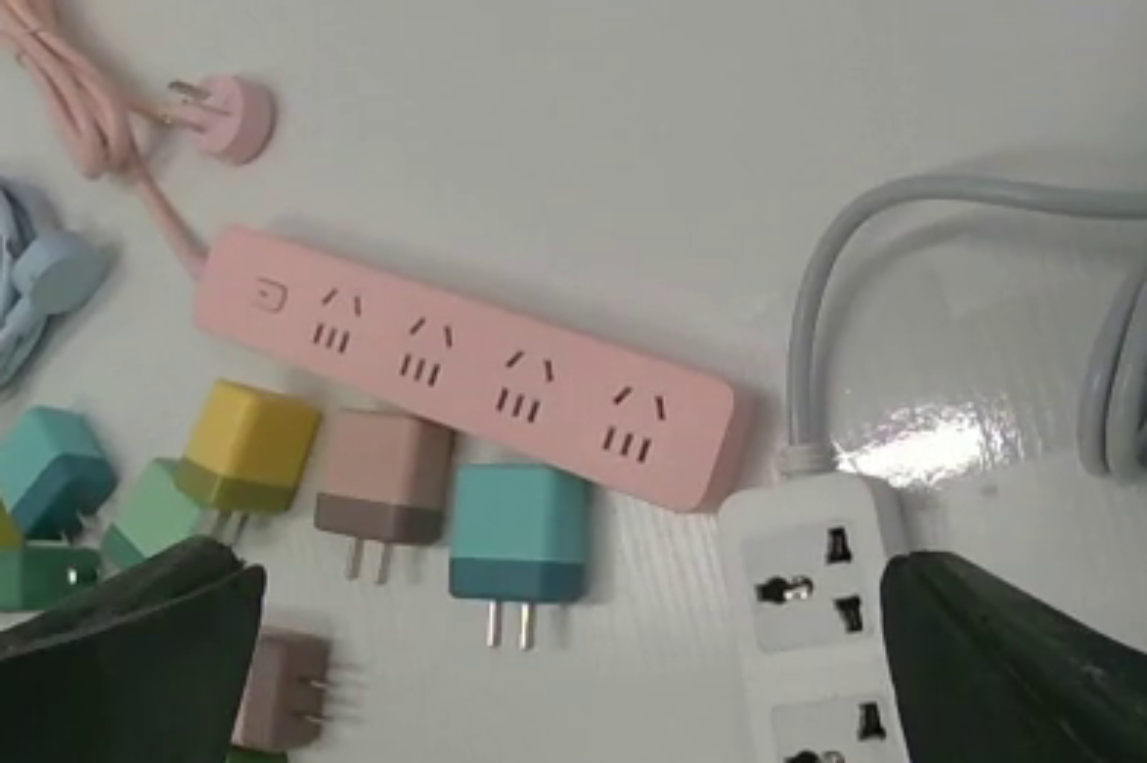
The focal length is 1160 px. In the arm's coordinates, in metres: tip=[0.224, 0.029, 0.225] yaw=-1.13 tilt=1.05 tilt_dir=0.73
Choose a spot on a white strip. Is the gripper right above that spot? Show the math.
White strip: at (843, 746)
Spot straight below the gripper: (905, 552)
Error right in the picture: about -0.012 m
Error up in the picture: about -0.054 m
Picture right, in the arm's axes = (cos(yaw), sin(yaw)) = (cos(-1.13), sin(-1.13)) = (0.427, -0.904)
Picture up, in the arm's axes = (-sin(yaw), cos(yaw)) = (0.904, 0.427)
Move = error right * picture right + error up * picture up = -0.012 * (0.427, -0.904) + (-0.054) * (0.904, 0.427) = (-0.054, -0.012) m
Goal = tip + move = (0.224, 0.029) + (-0.054, -0.012) = (0.170, 0.017) m
Length of the move = sqrt((-0.054)^2 + (-0.012)^2) = 0.055 m
Lined up (within 0.02 m)? 0.055 >= 0.02, so no
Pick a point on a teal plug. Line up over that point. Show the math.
Teal plug: at (520, 544)
Spot straight below the gripper: (905, 552)
Error right in the picture: about -0.119 m
Error up in the picture: about 0.002 m
Picture right, in the arm's axes = (cos(yaw), sin(yaw)) = (cos(-1.13), sin(-1.13)) = (0.427, -0.904)
Picture up, in the arm's axes = (-sin(yaw), cos(yaw)) = (0.904, 0.427)
Move = error right * picture right + error up * picture up = -0.119 * (0.427, -0.904) + 0.002 * (0.904, 0.427) = (-0.049, 0.108) m
Goal = tip + move = (0.224, 0.029) + (-0.049, 0.108) = (0.175, 0.137) m
Length of the move = sqrt((-0.049)^2 + 0.108^2) = 0.119 m
Lined up before moving (within 0.02 m)? 0.119 >= 0.02, so no
